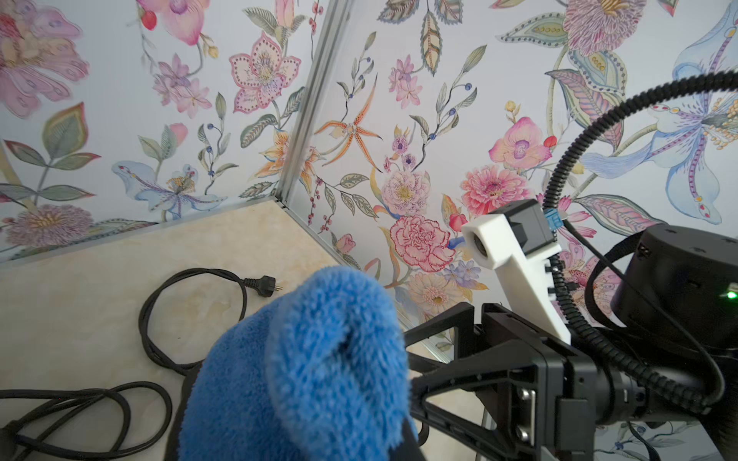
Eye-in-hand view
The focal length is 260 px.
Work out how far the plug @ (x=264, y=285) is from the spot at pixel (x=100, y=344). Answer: 0.223 meters
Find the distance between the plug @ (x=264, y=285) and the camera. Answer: 0.490 meters
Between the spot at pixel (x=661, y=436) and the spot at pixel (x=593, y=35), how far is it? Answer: 0.672 meters
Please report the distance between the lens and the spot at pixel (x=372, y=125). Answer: 0.614 meters
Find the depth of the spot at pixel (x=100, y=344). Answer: 0.350 meters
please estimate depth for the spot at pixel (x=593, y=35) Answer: 0.391 meters
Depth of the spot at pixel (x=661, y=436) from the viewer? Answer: 0.477 meters
